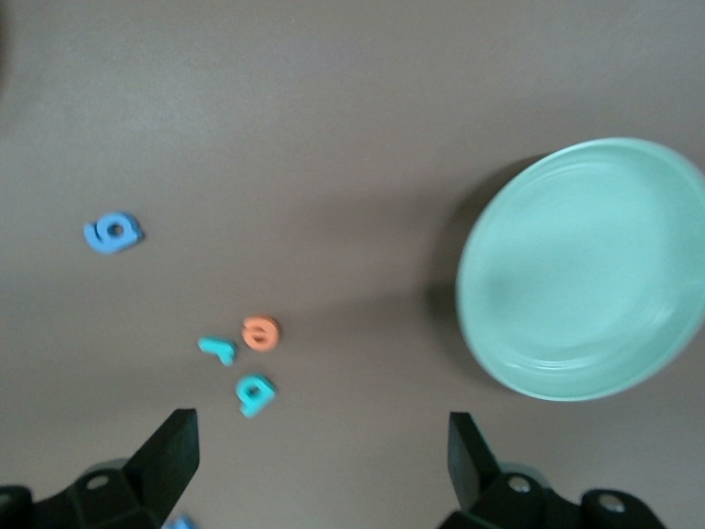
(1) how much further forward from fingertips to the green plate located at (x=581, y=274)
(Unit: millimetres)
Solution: 168 millimetres
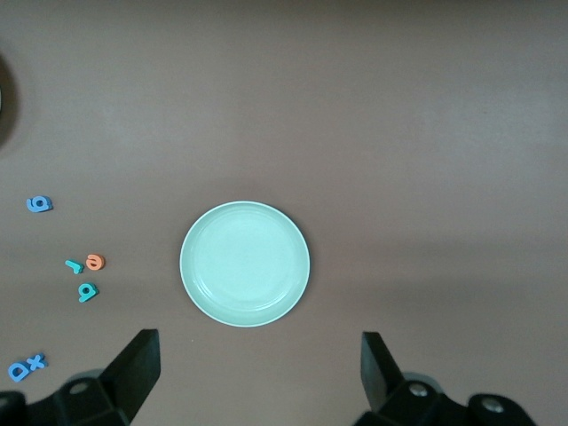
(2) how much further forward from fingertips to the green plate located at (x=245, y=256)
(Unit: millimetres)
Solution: 378 millimetres
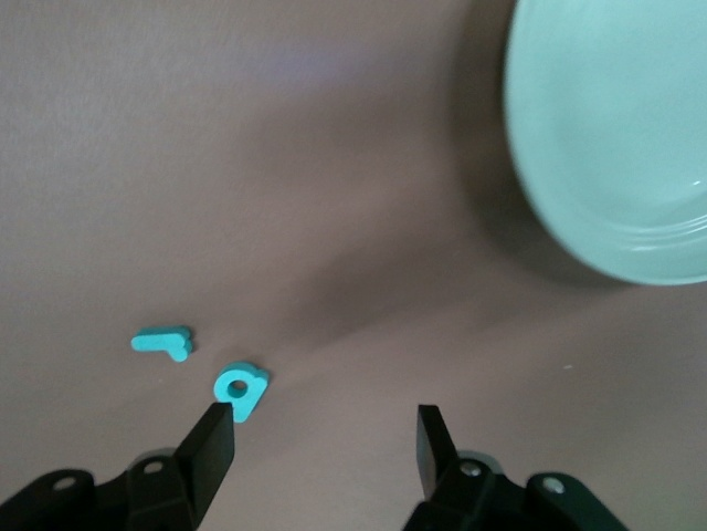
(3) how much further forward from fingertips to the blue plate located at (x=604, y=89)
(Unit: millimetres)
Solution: 38 millimetres
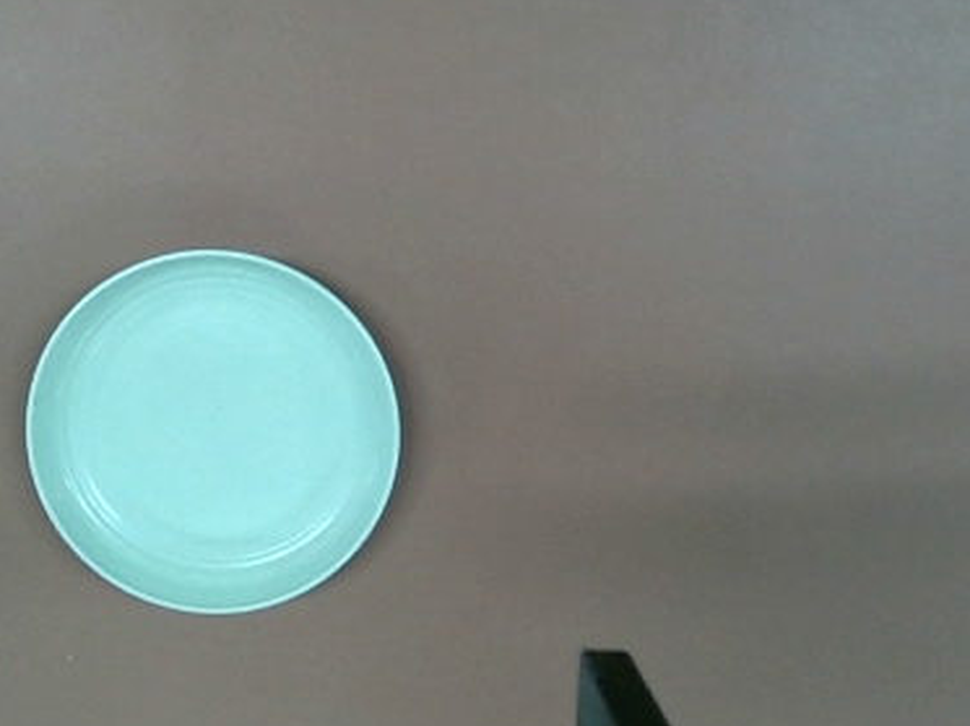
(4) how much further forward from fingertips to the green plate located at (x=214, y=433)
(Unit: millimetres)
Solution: 389 millimetres
